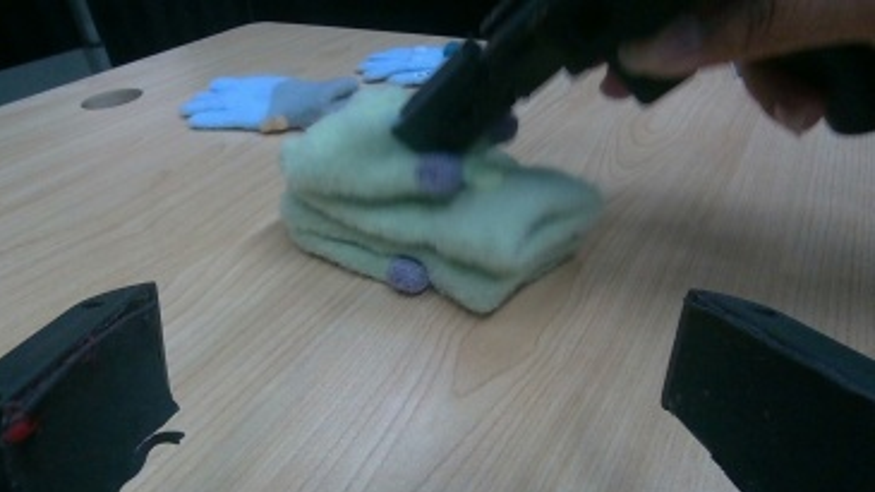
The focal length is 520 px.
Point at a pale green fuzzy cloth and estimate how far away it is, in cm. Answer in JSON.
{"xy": [487, 236], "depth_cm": 17.8}
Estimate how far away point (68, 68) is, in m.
1.559
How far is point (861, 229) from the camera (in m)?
0.214
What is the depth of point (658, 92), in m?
0.153
